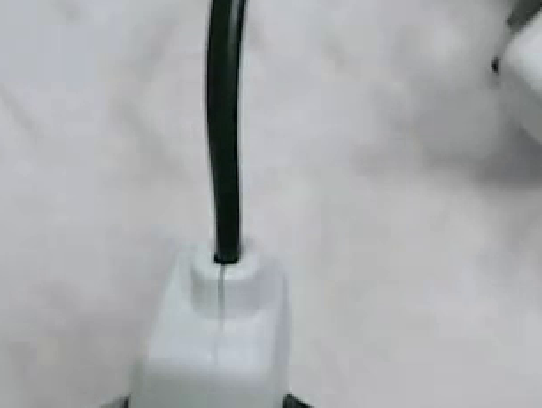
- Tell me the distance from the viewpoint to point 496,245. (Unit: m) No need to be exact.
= 0.15
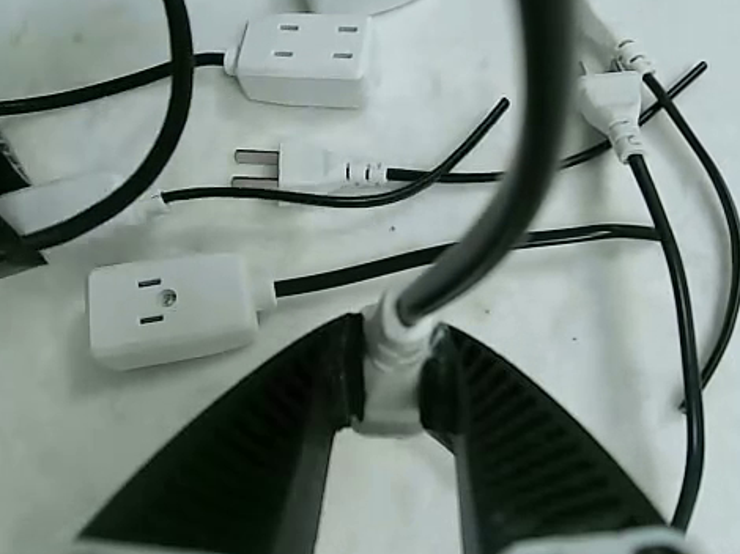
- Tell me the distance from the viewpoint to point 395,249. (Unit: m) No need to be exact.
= 0.24
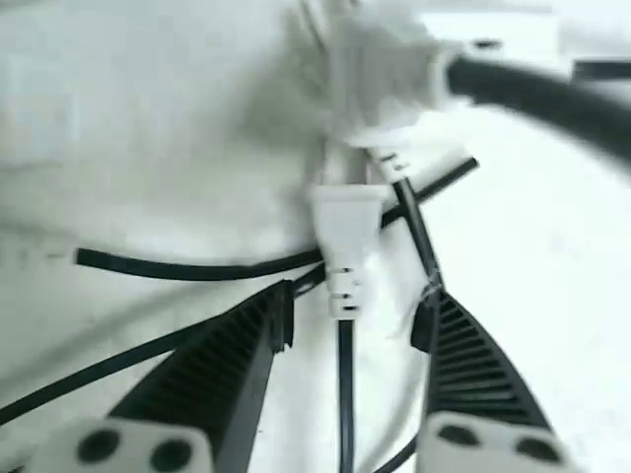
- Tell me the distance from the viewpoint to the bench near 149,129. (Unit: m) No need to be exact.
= 0.13
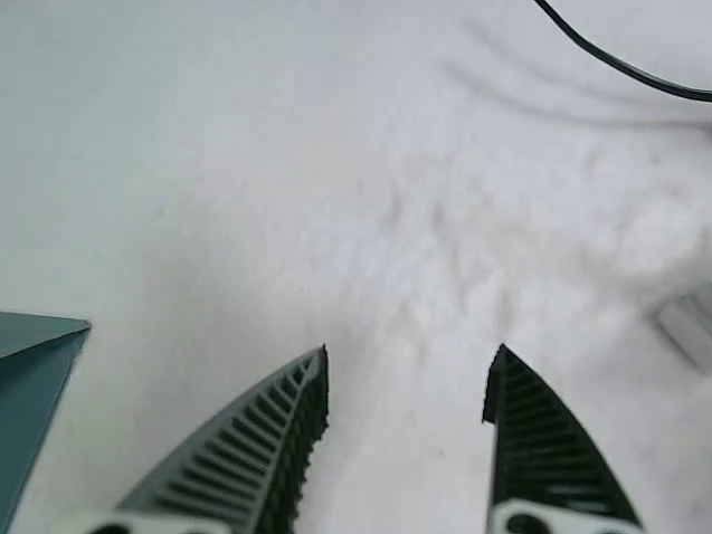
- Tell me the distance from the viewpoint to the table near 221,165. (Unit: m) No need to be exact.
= 0.27
